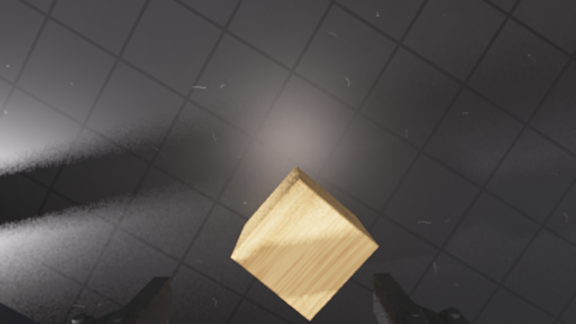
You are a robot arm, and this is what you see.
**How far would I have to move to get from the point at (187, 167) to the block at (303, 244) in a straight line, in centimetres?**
9.7 cm

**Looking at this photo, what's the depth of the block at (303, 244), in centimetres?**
15.3 cm

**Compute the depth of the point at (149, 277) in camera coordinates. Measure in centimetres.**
21.1 cm

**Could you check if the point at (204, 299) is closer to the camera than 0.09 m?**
No

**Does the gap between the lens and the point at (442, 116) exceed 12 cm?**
Yes

